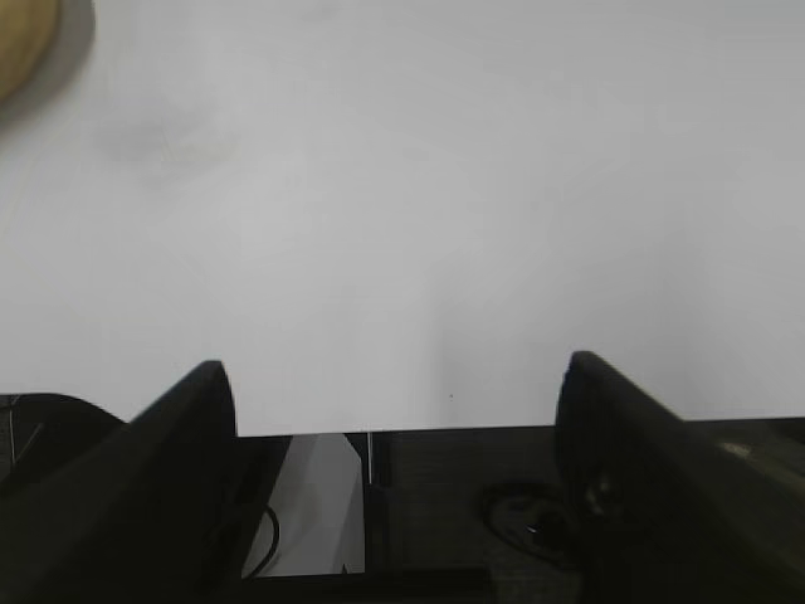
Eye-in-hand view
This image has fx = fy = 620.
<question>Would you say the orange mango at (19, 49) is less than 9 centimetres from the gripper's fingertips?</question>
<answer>No</answer>
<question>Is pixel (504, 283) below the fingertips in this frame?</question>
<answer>No</answer>
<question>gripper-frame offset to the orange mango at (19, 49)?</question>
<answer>Left 14.5 centimetres, up 5.5 centimetres and forward 16.2 centimetres</answer>
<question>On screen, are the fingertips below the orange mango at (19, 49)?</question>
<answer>Yes</answer>
